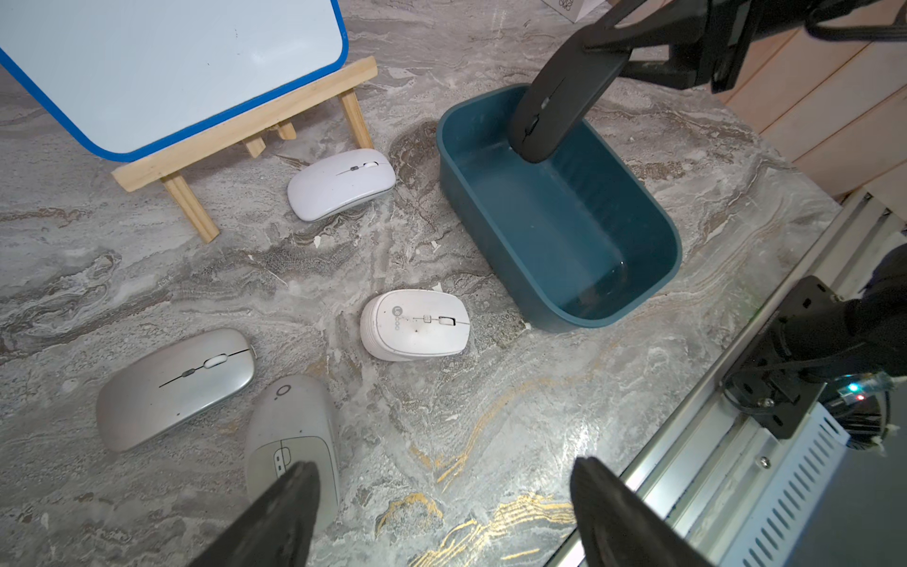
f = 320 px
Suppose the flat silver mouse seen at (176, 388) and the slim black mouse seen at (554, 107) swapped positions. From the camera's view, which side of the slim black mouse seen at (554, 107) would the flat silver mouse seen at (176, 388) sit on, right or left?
right

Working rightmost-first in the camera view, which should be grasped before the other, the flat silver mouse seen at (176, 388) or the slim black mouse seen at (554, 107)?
the slim black mouse

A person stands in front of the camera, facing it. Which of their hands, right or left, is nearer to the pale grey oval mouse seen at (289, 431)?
right

